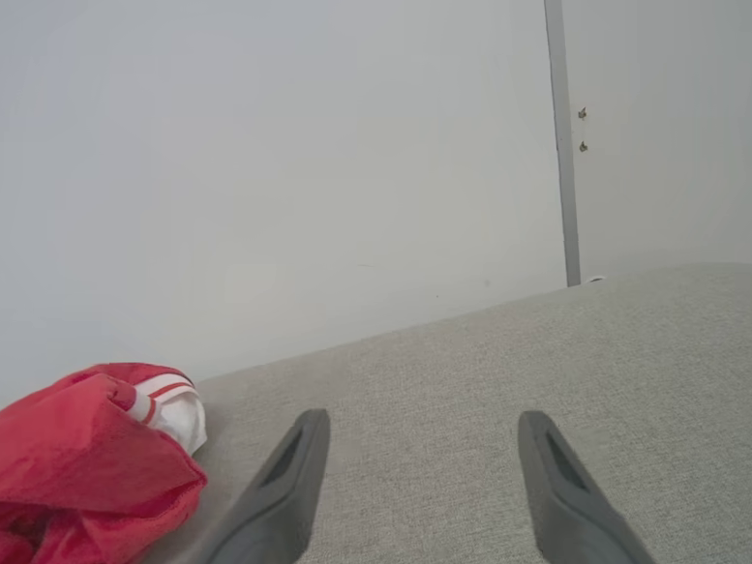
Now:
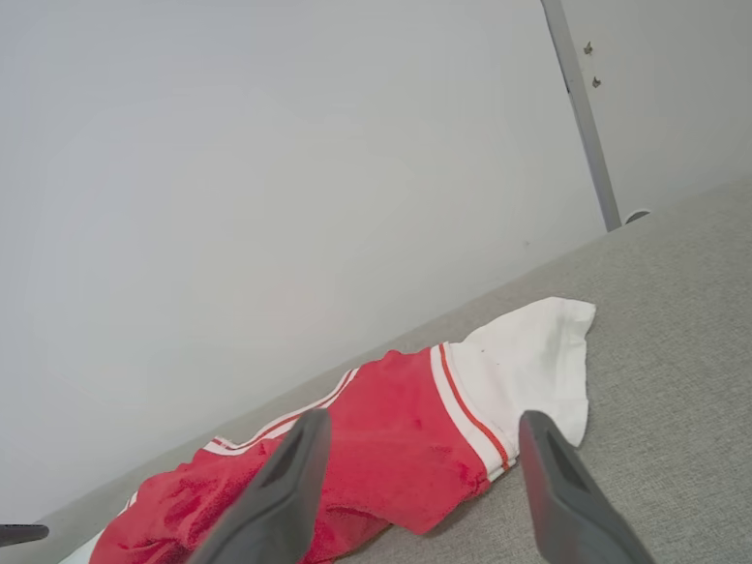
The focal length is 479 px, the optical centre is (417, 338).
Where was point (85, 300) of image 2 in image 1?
[6, 234]
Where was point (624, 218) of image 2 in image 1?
[585, 279]
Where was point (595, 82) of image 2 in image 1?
[582, 147]
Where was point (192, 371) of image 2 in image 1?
[108, 339]
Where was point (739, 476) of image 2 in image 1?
[675, 543]
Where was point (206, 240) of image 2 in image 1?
[159, 201]
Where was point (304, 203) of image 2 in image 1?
[274, 189]
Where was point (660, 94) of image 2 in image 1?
[639, 172]
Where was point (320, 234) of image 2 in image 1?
[284, 225]
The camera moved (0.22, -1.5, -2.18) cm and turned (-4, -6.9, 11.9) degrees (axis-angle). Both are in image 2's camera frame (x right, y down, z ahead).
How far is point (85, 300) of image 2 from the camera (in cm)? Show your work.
Match in image 1: (6, 234)
Lens distortion: too large to triangulate
Estimated depth ~ 55.7 cm
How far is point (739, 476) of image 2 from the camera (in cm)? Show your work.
Match in image 1: (675, 543)
Lens distortion: small
Without the rotation = (675, 543) rotated by (4, 6.9, -11.9) degrees = (784, 453)
Parallax in x = 784 - 739 = 45 px
Pixels from centre = 784 - 417 = 367 px
Depth = (focal length * move right - pixels from centre * move ahead) / parallax = (479 * 0.22 - 367 * (-2.18)) / 45 = (105.38 - (-800.06)) / 45 = 905.44 / 45 = 20.1 cm
